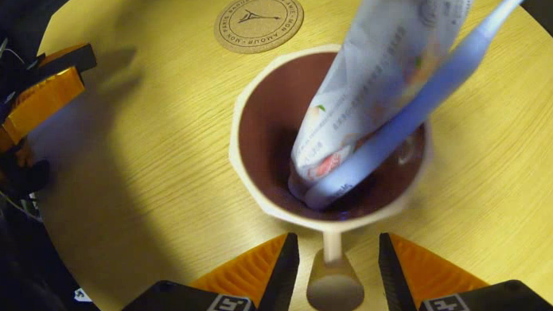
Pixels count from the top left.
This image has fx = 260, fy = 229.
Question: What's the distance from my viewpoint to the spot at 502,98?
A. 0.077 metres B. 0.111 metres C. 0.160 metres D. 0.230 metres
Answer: C

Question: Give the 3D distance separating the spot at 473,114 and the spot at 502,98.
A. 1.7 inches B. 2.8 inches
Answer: A

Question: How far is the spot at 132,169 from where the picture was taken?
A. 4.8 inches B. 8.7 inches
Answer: B

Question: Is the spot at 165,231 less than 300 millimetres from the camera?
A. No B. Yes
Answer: B

